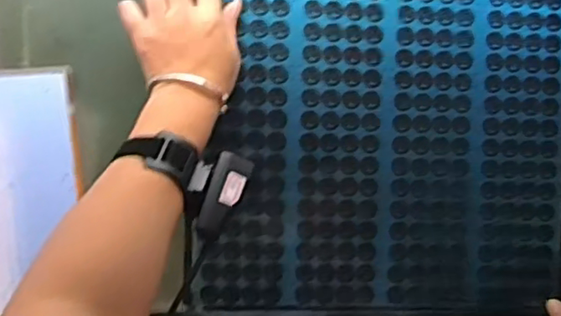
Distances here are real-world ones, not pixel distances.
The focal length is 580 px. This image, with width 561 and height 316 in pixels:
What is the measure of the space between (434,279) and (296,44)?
280 millimetres

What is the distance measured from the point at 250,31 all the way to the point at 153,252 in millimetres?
250

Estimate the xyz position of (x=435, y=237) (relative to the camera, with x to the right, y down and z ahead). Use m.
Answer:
(0.162, 0.082, 0.585)

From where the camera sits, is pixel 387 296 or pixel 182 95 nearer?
pixel 182 95

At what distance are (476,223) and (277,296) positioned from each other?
219mm

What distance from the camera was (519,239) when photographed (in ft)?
1.93

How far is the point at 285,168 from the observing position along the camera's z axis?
0.59 metres

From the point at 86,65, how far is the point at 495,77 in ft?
1.36

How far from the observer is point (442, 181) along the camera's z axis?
58.5 centimetres

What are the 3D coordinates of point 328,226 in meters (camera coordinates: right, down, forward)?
(0.051, 0.069, 0.594)

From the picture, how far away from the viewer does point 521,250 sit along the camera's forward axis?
0.59m

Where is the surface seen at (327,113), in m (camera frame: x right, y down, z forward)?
(0.050, -0.046, 0.585)

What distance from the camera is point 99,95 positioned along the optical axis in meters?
0.62

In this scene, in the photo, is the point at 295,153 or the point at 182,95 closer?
the point at 182,95

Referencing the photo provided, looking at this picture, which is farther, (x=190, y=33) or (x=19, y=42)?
(x=19, y=42)

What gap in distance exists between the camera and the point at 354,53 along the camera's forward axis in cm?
58.2

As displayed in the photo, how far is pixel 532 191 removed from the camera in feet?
1.89

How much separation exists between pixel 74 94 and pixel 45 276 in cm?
24.1

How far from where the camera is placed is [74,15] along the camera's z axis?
612mm

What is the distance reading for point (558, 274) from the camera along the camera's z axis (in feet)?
1.91

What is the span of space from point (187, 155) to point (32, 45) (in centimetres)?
23.3
